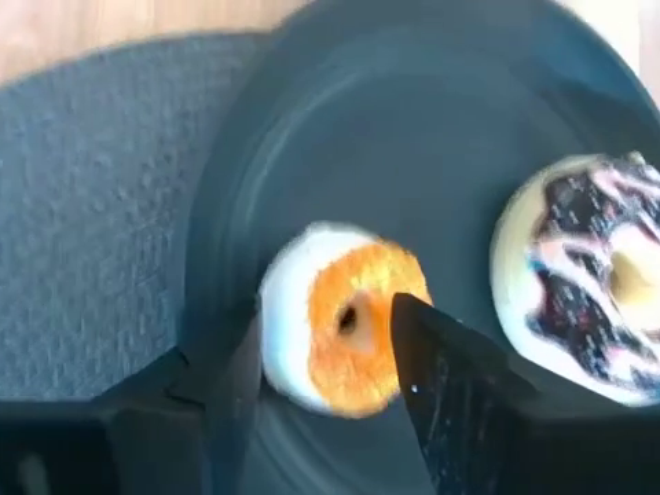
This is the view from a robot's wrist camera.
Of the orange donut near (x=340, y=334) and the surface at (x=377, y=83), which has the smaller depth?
orange donut near (x=340, y=334)
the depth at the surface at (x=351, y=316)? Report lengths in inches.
4.8
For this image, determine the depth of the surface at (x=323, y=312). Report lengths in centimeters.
11.3
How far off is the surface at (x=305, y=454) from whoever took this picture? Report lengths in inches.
5.1
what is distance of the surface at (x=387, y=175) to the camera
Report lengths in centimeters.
14.9
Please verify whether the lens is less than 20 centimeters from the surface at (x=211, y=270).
Yep
